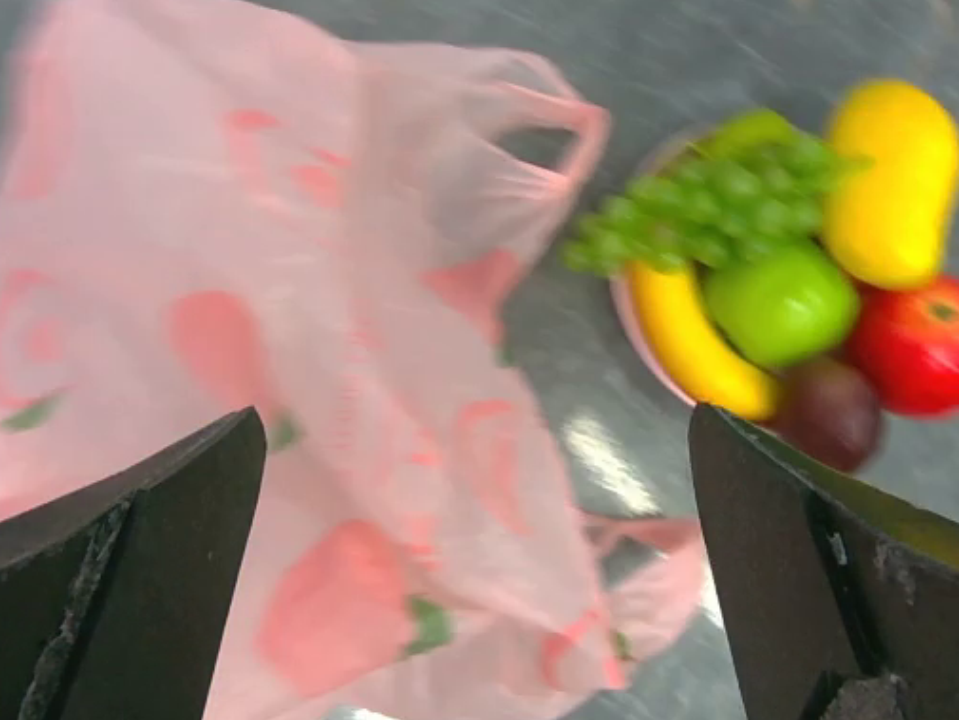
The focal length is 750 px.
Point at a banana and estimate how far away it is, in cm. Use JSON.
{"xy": [690, 348], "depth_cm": 42.8}
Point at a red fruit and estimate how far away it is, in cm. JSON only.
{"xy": [925, 342], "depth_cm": 38.8}
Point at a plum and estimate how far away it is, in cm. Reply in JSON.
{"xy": [828, 413], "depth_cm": 39.1}
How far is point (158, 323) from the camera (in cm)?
31.0
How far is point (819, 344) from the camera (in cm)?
41.1
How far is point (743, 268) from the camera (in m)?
0.415
